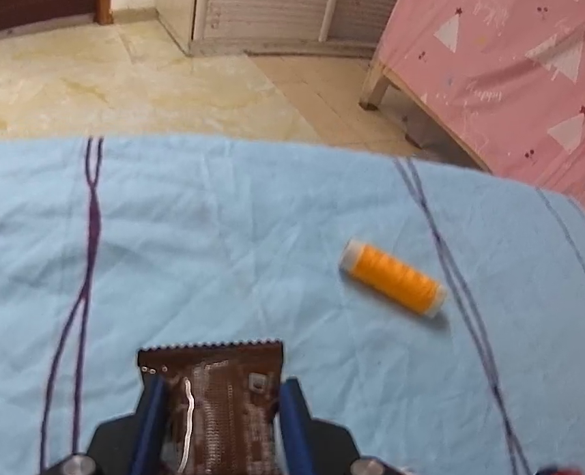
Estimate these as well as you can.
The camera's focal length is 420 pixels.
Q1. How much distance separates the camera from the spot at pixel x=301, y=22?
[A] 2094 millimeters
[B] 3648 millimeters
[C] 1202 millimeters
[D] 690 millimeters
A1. A

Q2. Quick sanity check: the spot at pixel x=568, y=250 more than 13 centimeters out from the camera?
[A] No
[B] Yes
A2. B

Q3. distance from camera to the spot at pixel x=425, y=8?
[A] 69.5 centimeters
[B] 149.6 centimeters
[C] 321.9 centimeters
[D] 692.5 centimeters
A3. B

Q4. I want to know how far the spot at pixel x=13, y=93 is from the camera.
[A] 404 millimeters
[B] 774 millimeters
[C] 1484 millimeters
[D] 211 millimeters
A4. C

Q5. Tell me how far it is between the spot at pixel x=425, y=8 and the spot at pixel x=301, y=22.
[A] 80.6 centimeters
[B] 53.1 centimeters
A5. A

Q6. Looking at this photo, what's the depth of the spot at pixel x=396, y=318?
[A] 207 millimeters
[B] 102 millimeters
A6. A

